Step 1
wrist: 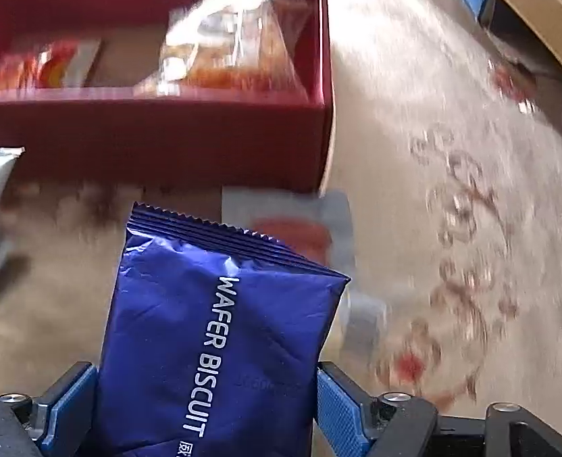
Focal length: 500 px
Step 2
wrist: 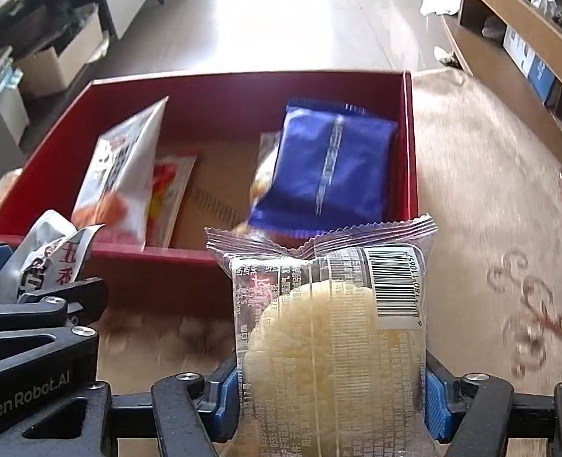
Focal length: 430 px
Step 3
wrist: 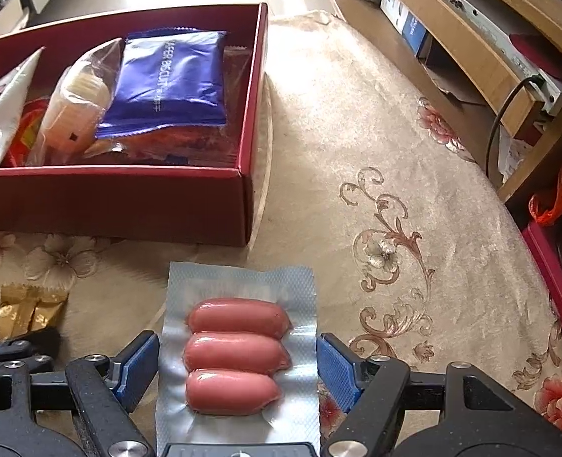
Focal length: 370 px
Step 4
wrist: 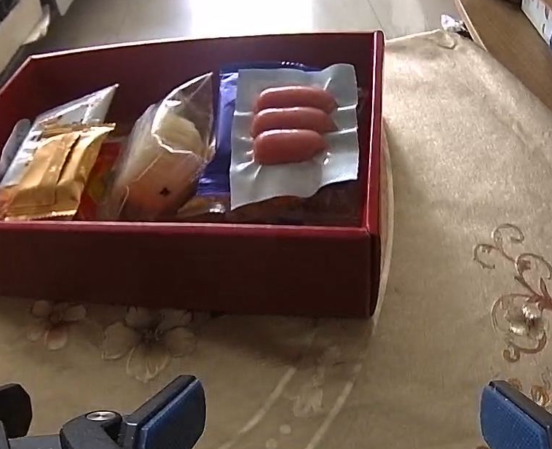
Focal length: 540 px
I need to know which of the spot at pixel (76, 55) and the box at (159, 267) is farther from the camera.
The spot at pixel (76, 55).
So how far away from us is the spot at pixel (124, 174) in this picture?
30.6 centimeters.
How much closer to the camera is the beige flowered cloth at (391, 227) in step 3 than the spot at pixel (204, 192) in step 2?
9.8 centimeters.
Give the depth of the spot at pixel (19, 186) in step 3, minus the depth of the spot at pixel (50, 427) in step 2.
9.0 centimeters.
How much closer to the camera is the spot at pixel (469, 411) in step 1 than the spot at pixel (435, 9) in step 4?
87.3 centimeters.
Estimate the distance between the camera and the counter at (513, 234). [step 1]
26.9 centimeters.
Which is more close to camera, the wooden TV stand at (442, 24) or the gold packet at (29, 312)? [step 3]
The gold packet.
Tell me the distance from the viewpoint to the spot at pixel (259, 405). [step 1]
12.3 centimeters.
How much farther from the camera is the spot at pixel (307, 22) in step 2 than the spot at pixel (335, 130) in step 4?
86.5 centimeters.
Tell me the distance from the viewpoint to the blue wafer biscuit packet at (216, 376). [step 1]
12.5 centimeters.
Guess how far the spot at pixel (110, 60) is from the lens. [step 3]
22.8 centimeters.
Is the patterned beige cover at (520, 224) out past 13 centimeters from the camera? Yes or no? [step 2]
Yes.
